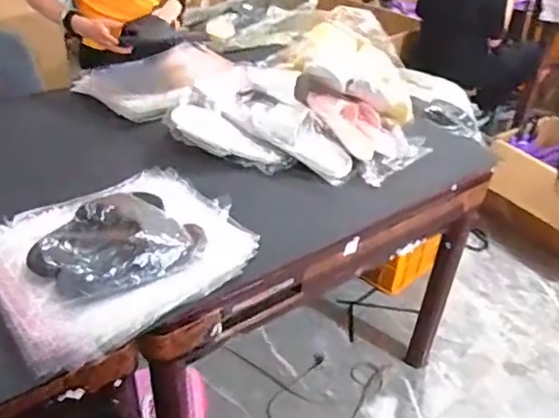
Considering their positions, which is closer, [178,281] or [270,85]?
[178,281]

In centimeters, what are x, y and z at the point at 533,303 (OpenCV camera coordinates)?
(101.2, 37.8, 227.5)

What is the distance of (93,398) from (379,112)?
986mm

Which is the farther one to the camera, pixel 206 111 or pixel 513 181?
pixel 513 181

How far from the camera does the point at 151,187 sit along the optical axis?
1.24m

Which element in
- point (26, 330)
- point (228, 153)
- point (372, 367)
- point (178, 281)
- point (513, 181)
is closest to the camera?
point (26, 330)

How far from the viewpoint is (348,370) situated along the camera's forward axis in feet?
6.30

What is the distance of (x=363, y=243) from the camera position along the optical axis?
4.249ft

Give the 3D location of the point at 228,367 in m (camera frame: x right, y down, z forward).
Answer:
(-0.172, 0.532, 1.914)

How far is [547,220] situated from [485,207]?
10.23 inches

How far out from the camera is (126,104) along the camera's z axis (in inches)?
59.79

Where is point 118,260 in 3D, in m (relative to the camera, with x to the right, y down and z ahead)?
(-0.279, 0.089, 0.988)

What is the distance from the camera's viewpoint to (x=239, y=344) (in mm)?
1923

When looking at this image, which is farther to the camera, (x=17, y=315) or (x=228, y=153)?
(x=228, y=153)

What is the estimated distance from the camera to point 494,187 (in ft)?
8.16

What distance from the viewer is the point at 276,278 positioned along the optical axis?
113.7 centimetres

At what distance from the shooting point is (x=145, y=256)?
1.01m

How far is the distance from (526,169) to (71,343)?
2.12 m

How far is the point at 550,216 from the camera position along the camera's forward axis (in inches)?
95.94

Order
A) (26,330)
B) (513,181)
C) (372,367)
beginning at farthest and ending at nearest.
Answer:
(513,181)
(372,367)
(26,330)

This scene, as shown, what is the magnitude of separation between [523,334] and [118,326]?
1752 millimetres

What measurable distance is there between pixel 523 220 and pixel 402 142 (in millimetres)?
1290

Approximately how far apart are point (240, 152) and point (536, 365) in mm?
1455
